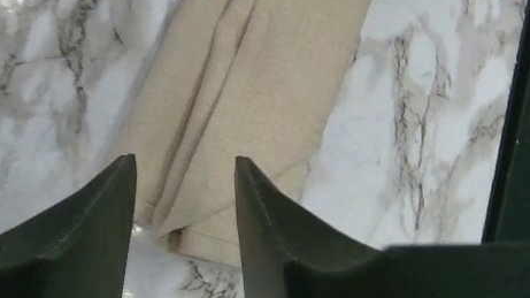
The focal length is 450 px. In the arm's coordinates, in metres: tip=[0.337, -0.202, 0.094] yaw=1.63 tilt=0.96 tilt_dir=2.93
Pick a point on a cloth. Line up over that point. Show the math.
Cloth: at (251, 65)
Going straight down, the gripper lands at: (139, 155)
Error right in the picture ≈ 0.053 m
Error up in the picture ≈ 0.044 m
Picture right, in the arm's axes = (cos(yaw), sin(yaw)) = (cos(1.63), sin(1.63)) = (-0.059, 0.998)
Picture up, in the arm's axes = (-sin(yaw), cos(yaw)) = (-0.998, -0.059)
Move = error right × picture right + error up × picture up = 0.053 × (-0.059, 0.998) + 0.044 × (-0.998, -0.059) = (-0.047, 0.050) m
Goal = tip + move = (0.337, -0.202) + (-0.047, 0.050) = (0.290, -0.152) m
Length of the move = √((-0.047)² + 0.050²) = 0.069 m
Lined up already (within 0.02 m)? 0.069 ≥ 0.02, so no
